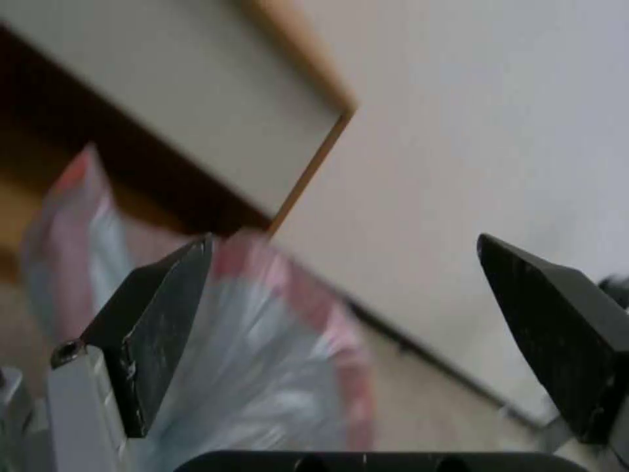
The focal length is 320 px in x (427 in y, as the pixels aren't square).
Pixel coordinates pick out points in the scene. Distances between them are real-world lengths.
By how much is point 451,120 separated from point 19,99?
2.991ft

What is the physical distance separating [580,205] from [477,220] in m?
0.404

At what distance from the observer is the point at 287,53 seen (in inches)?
13.75

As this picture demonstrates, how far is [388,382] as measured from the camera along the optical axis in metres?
1.067

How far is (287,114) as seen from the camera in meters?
0.387

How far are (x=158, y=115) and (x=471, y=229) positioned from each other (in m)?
1.002

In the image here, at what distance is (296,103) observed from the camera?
0.382m

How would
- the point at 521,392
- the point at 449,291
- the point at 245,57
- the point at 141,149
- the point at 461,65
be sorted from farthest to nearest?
the point at 521,392
the point at 449,291
the point at 461,65
the point at 141,149
the point at 245,57

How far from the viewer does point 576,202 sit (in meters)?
1.098

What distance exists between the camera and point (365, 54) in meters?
0.728

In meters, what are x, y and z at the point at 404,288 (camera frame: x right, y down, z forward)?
(0.323, 0.138, 1.152)

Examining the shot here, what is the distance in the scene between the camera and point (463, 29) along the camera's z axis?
741 millimetres

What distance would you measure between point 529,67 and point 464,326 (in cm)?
80.7

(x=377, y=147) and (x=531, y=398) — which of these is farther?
(x=531, y=398)

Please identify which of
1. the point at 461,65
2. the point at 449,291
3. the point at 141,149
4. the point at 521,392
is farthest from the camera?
the point at 521,392

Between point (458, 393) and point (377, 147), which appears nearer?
point (377, 147)

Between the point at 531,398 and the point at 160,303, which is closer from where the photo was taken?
the point at 160,303

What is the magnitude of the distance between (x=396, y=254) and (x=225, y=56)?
829mm

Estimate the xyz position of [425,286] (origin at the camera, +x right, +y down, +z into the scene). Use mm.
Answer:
(405, 135, 1167)

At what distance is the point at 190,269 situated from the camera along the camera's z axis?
105 millimetres

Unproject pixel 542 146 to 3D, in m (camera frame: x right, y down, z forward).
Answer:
(0.685, -0.203, 0.952)

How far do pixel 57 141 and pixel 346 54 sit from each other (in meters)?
0.567

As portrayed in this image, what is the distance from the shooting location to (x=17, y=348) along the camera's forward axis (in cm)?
39.9
